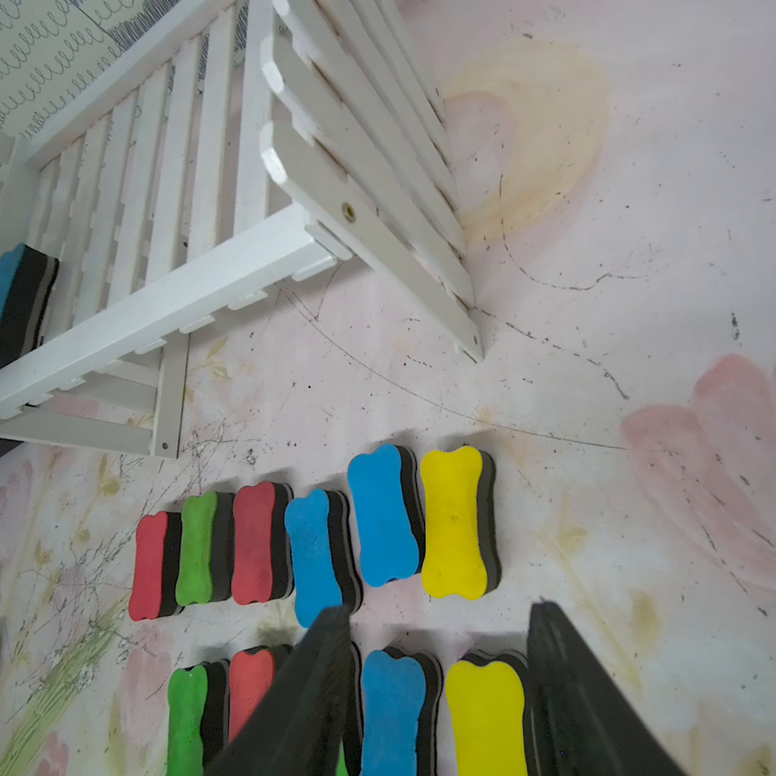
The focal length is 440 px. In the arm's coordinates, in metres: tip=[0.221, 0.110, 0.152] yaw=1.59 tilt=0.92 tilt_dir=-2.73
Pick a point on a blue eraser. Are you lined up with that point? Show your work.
Blue eraser: pixel (381, 473)
Where the gripper would land if lowered straight down: (565, 587)
Gap right in the image ~ -0.098 m
Gap up in the image ~ 0.056 m
Image right, in the arm's axes = (cos(yaw), sin(yaw)) = (cos(1.59), sin(1.59)) = (-0.019, 1.000)
Image up, in the arm's axes = (-sin(yaw), cos(yaw)) = (-1.000, -0.019)
Move = gap right * image right + gap up * image up = -0.098 * (-0.019, 1.000) + 0.056 * (-1.000, -0.019) = (-0.054, -0.099) m
Target = tip + move = (0.221, 0.110) + (-0.054, -0.099) = (0.167, 0.011) m
Distance to move = sqrt((-0.054)**2 + (-0.099)**2) = 0.113 m
Lined up (within 0.02 m)? 0.113 >= 0.02, so no
